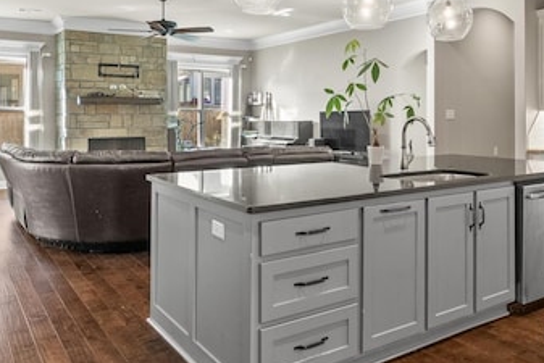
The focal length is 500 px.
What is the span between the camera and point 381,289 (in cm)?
261

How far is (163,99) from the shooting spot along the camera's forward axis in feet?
30.3

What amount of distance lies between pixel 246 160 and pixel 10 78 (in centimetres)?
584

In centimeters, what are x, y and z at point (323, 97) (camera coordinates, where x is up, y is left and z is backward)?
(155, -94, -907)

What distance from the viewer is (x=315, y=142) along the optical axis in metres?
8.98

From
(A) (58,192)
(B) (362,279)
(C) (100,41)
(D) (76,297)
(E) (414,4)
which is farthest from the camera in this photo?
(C) (100,41)

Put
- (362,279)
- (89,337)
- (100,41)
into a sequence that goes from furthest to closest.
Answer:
(100,41) > (89,337) > (362,279)

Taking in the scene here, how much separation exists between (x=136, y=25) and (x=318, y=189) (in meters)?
7.25

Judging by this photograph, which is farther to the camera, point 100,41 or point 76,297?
point 100,41

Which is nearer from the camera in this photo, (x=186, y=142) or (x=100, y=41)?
(x=100, y=41)

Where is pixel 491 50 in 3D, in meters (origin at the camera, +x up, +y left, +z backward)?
(1.66, -2.77, -6.23)

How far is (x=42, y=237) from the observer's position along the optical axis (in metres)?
4.98

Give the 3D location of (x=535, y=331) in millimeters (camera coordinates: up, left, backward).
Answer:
(-880, -1571, -3159)

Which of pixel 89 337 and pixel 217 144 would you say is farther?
pixel 217 144

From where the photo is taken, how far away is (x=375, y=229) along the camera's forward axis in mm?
2531

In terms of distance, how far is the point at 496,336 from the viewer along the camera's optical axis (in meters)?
3.09

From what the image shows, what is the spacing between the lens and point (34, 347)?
2911 millimetres

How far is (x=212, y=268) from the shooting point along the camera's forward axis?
246cm

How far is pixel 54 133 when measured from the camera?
8841mm

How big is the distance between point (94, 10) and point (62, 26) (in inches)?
39.5

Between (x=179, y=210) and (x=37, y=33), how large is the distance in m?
7.32

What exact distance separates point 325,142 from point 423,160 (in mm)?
5166

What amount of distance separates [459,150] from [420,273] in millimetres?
4148
